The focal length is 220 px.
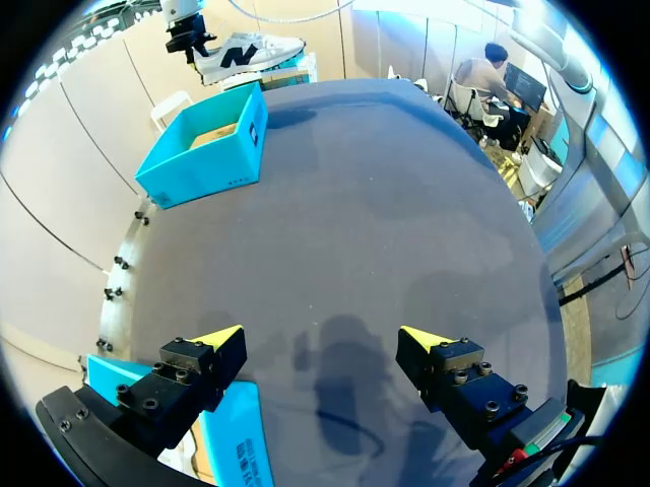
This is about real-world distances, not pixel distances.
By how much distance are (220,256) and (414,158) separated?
0.486m

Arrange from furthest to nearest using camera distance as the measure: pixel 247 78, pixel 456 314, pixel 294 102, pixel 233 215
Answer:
pixel 247 78, pixel 294 102, pixel 233 215, pixel 456 314

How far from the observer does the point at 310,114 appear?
601 millimetres

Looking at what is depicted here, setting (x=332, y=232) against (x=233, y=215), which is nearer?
(x=332, y=232)

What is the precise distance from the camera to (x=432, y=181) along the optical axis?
0.419 m

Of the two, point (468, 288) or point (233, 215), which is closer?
point (468, 288)

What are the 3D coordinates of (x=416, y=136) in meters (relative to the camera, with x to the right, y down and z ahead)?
(0.264, -0.316, 0.504)

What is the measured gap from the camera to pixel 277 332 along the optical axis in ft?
1.005

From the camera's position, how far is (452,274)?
0.319 m

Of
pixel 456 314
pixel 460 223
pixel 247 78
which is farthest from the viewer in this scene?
pixel 247 78

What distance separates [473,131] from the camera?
162.7 centimetres

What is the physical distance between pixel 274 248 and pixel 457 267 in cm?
32.8

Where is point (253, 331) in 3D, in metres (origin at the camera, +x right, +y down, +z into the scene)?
(-0.110, 0.131, 0.309)

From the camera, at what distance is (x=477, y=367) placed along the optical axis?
61mm

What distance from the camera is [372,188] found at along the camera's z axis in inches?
16.57

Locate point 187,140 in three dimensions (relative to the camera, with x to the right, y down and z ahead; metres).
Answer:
(-0.481, -0.385, 0.581)

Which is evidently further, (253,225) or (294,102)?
(294,102)

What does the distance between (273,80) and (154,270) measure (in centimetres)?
200.6

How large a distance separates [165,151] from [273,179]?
0.381 metres

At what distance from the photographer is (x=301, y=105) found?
0.647 meters

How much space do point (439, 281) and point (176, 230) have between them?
56.4cm

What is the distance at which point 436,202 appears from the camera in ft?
1.285

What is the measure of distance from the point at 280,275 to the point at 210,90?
2.483 metres
